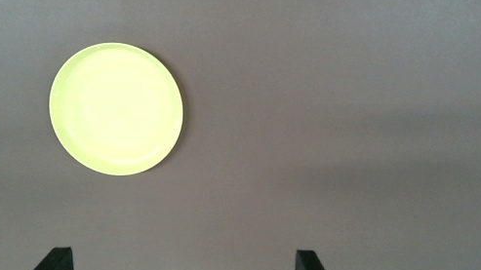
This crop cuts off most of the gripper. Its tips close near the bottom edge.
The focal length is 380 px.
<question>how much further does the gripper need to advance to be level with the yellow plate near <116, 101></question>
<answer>~37.3 cm</answer>
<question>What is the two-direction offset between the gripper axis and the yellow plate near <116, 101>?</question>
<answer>12.1 cm to the left; 4.6 cm up</answer>
